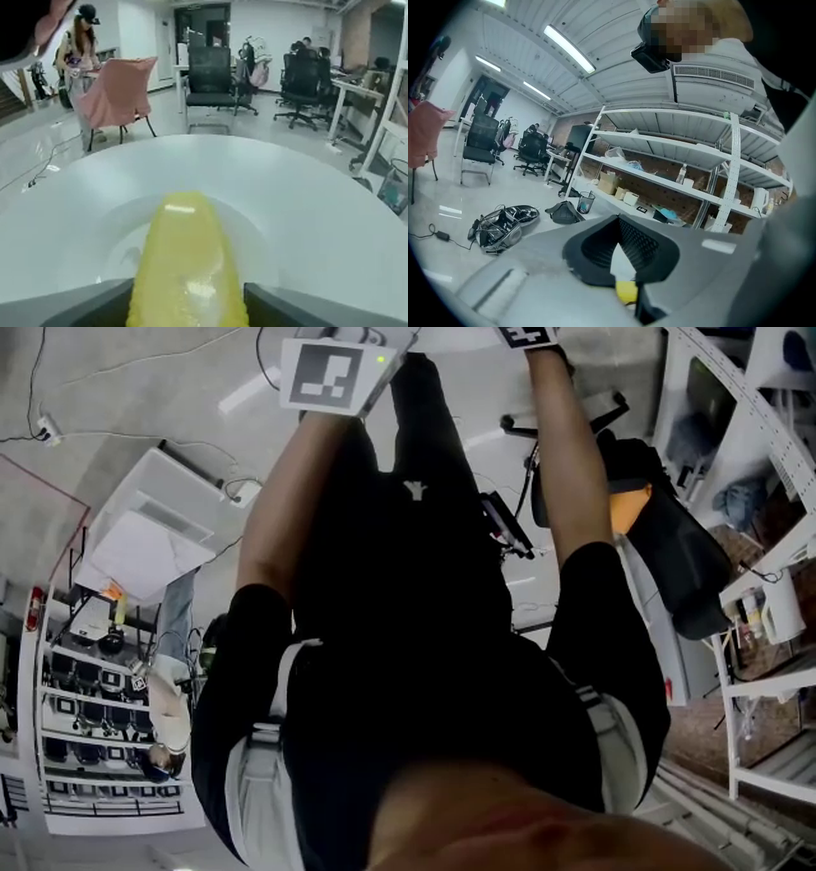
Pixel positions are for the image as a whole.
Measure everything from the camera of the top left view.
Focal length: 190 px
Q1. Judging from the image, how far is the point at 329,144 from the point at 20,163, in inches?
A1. 144.8

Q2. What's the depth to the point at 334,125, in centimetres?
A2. 207.7

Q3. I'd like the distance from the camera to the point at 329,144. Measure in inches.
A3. 77.9

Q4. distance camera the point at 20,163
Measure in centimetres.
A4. 165.2

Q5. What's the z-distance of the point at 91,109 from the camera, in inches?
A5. 58.7

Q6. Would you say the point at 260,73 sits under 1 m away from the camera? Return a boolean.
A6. false

